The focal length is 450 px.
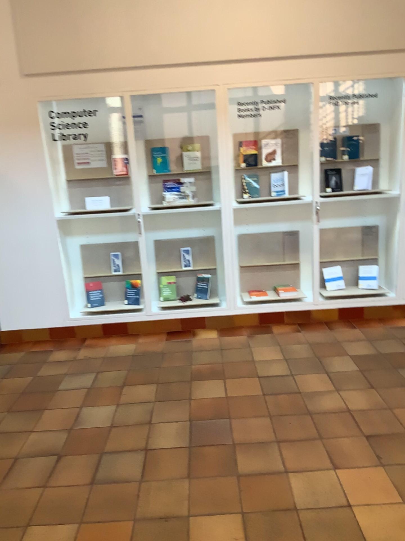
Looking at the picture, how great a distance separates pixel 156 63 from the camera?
144 inches

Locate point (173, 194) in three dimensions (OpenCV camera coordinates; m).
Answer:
(-0.26, -0.64, 4.11)

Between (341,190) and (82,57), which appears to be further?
(341,190)

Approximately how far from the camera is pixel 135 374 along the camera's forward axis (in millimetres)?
3443

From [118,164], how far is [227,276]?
1476 millimetres

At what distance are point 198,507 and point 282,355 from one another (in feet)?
5.57

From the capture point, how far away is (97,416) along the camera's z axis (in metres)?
2.89

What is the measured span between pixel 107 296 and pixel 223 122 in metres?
2.02

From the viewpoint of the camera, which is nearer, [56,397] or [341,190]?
[56,397]

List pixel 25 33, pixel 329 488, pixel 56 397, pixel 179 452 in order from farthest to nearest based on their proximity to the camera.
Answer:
pixel 25 33 > pixel 56 397 > pixel 179 452 > pixel 329 488

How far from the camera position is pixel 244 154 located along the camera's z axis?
13.9ft

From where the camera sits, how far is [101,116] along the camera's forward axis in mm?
4184

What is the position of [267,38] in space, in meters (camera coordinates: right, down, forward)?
(0.54, -1.83, 3.64)

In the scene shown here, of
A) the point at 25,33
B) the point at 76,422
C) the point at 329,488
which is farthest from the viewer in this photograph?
the point at 25,33

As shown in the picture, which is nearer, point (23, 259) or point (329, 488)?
point (329, 488)

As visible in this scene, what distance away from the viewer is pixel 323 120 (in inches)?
165

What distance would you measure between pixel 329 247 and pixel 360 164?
835mm

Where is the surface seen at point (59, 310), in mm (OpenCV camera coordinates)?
(-1340, 433, 4215)

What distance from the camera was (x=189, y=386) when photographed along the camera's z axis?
3.20m

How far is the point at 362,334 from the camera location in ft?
12.8

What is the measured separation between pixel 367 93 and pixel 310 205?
1.13 m

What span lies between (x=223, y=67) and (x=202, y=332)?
2300 mm

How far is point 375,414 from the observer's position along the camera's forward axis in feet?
8.96
